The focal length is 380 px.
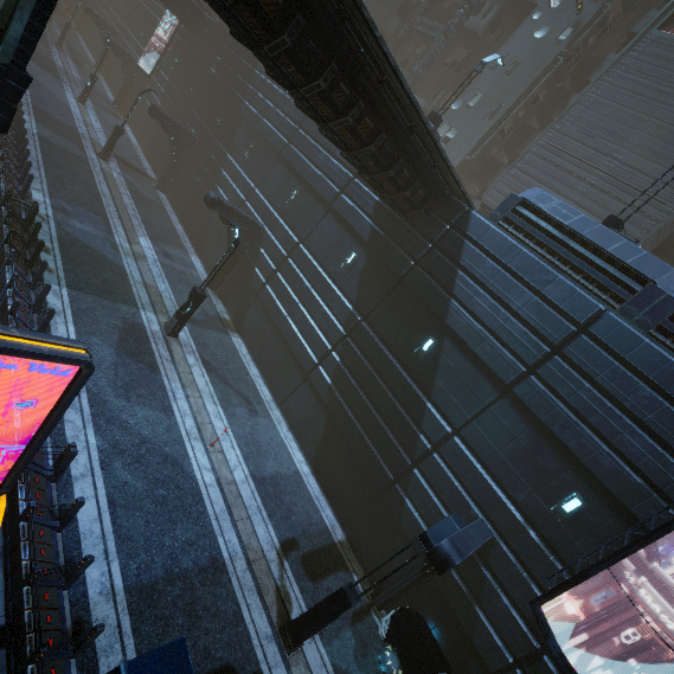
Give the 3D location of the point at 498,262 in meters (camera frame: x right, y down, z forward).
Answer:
(5.75, -2.65, 13.94)

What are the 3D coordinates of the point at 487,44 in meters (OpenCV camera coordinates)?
(12.47, -24.36, 32.90)

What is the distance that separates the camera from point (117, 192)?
2322 centimetres

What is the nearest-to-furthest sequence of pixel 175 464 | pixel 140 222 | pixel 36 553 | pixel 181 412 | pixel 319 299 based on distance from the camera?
pixel 36 553 → pixel 175 464 → pixel 181 412 → pixel 319 299 → pixel 140 222

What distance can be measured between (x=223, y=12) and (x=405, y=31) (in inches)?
1273

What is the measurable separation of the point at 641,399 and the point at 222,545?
1233 centimetres

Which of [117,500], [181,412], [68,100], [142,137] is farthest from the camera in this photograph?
[142,137]

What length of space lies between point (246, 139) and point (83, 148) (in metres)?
10.8

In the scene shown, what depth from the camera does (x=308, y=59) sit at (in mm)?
9304

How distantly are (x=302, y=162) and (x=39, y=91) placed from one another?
21.5 m

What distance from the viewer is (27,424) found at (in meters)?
8.51

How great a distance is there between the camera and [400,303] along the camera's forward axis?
51.6ft

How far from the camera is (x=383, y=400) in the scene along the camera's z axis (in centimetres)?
1495

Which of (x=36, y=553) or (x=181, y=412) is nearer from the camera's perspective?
(x=36, y=553)

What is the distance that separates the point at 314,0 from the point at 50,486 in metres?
12.2

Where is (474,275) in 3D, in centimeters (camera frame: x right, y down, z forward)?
(497, -222, 1410)

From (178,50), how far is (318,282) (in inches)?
1200

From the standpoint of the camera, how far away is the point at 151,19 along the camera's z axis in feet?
128

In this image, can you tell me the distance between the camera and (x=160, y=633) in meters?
7.87

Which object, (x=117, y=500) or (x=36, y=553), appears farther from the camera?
(x=117, y=500)

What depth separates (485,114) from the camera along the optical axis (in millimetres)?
29643

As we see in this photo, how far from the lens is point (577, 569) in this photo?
1039 centimetres

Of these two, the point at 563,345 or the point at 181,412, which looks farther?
the point at 181,412
